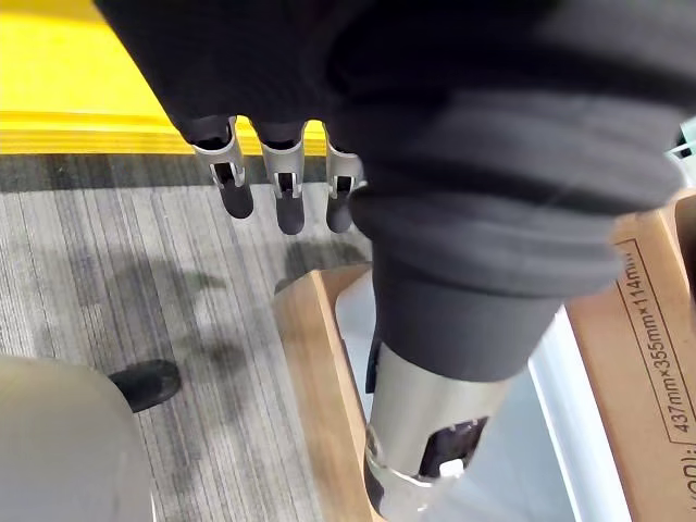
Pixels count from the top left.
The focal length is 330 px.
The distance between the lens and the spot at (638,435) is 0.202 meters.
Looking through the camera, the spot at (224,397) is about 0.543 meters away.
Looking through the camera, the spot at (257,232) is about 0.633 meters away.
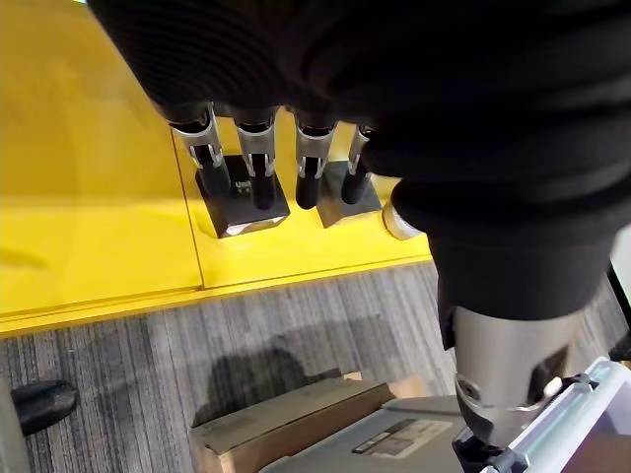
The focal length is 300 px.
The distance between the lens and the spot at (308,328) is 0.687 meters.
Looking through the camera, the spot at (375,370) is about 0.746 meters away.
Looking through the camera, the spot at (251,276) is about 0.424 meters away.
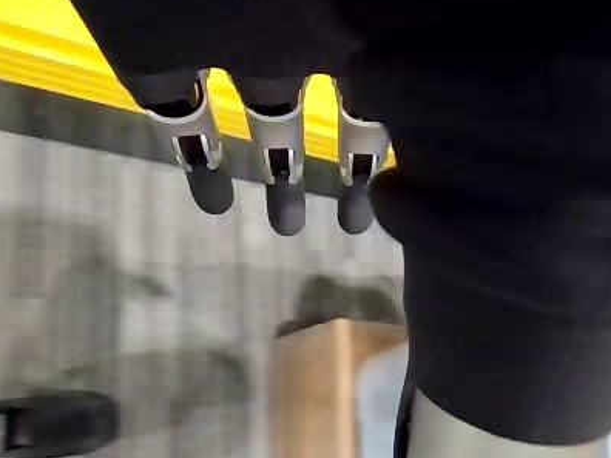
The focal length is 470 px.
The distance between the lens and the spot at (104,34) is 0.095 meters.
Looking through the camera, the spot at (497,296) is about 0.059 meters away.
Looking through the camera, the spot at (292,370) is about 0.589 meters away.
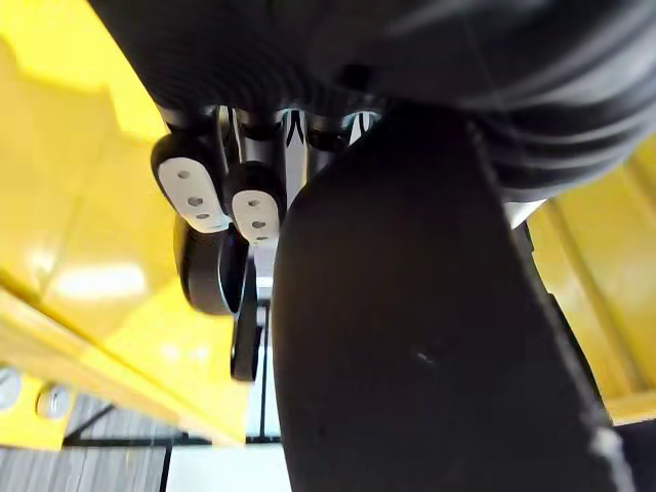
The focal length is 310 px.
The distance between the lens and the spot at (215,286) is 0.300 meters.
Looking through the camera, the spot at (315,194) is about 0.079 meters away.
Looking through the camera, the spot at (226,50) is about 0.063 meters away.
